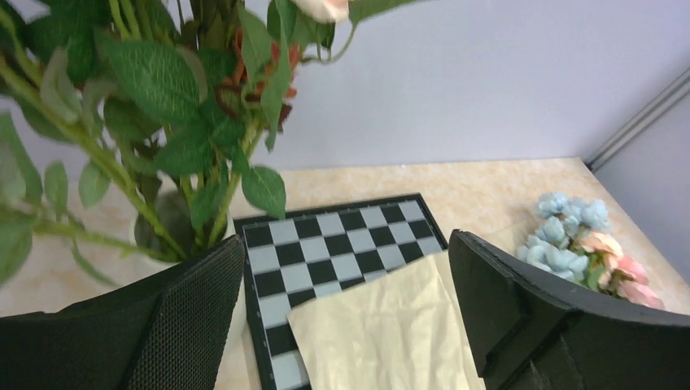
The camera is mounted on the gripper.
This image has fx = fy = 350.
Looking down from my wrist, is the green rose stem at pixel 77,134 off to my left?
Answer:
yes
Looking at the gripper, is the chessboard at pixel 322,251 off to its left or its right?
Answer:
left
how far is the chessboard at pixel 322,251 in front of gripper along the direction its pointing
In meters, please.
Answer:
0.177 m
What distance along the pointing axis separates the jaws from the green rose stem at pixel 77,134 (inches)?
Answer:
2.1 in
